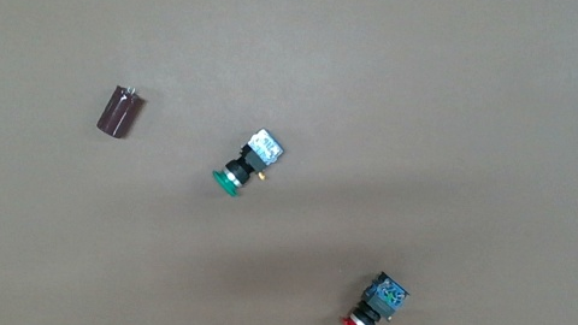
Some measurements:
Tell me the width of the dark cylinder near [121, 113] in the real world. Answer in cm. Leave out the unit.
3
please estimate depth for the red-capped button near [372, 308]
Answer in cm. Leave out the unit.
54
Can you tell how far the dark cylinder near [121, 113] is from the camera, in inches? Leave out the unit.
20
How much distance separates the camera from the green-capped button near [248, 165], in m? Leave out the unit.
0.51
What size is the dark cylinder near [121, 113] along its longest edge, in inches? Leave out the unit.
2
